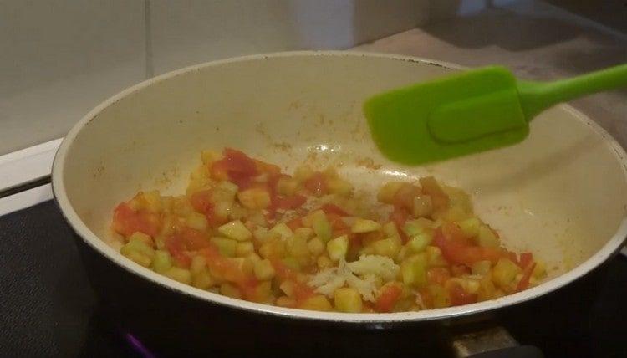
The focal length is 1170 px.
Distance between the cooked vegetable pieces at pixel (x=318, y=239) and the chopped tomato at pixel (x=464, y=251) please
[inches] ~2.6 inches
What's the camera depth reading for the cooked vegetable pieces at pixel (x=318, y=239)? [inches] ~20.9 inches
Please report the distance between the lens and the point at (x=394, y=281). [inches] ~19.8 inches
how far away is the chopped tomato at pixel (x=464, y=251) from the camera in this shot
[inches] ~20.7 inches
Which has the lower depth value, the point at (x=505, y=130) or the point at (x=512, y=194)? the point at (x=505, y=130)
